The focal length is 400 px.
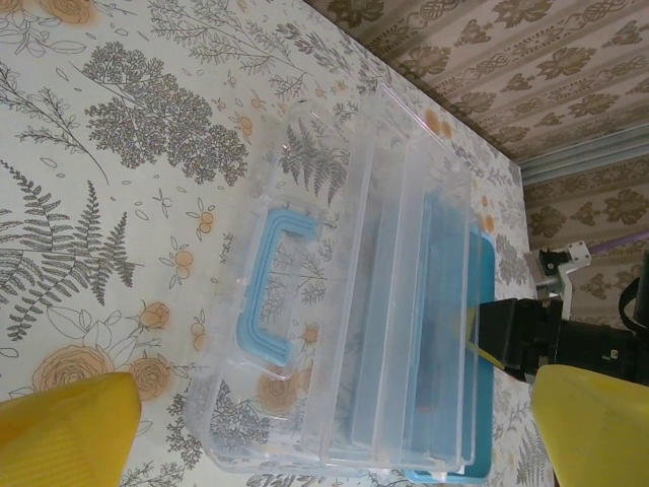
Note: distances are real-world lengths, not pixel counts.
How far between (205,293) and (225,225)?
5.6 cm

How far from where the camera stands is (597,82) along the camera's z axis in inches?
23.24

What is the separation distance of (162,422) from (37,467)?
215 mm

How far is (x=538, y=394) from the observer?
0.300 ft

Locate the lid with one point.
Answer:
(345, 304)

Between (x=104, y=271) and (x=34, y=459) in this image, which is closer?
(x=34, y=459)

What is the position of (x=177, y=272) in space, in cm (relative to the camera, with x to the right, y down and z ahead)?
(-10.6, 2.0, 27.9)

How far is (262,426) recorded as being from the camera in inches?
12.00

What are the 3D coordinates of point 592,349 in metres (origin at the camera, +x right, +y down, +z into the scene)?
(0.218, 0.087, 0.322)

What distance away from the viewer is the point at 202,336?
0.283 metres

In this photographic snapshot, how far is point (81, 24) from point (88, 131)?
0.074m

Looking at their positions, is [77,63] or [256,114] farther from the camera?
[256,114]

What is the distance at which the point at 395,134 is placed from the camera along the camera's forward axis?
0.299m

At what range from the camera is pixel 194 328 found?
0.280 meters

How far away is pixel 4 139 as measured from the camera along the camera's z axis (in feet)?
0.727

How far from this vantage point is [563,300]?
358 millimetres

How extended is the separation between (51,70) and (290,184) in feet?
0.630

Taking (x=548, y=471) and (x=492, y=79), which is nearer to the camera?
(x=492, y=79)
